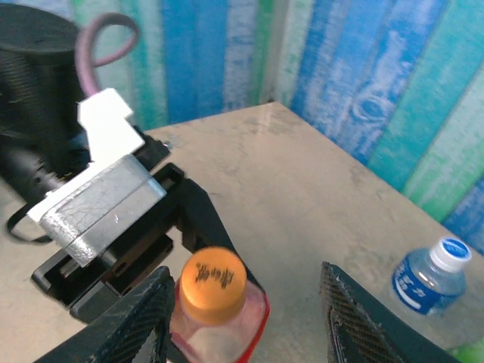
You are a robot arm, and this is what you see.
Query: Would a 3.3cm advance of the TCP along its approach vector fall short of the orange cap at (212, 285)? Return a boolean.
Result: false
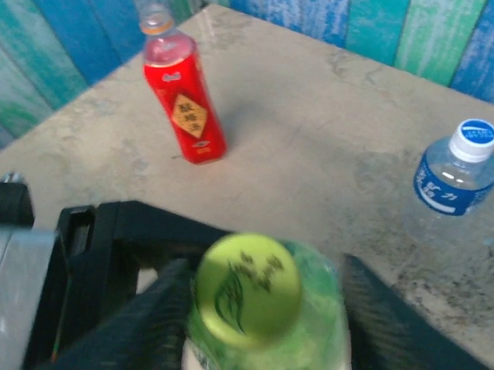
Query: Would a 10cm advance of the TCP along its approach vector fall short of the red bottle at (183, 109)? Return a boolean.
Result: true
